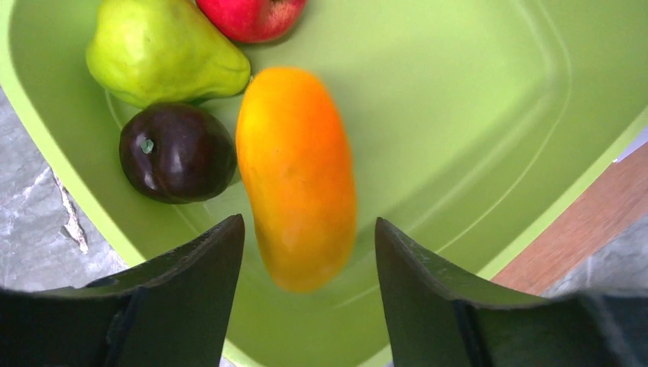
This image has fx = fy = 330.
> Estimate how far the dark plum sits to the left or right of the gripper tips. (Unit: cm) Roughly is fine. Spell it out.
left seven centimetres
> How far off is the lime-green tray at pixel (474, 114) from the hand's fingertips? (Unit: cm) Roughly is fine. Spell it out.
twenty centimetres
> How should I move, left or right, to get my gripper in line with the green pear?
left
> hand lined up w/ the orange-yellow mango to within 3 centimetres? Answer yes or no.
yes
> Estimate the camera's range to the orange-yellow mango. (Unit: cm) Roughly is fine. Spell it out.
fifteen centimetres
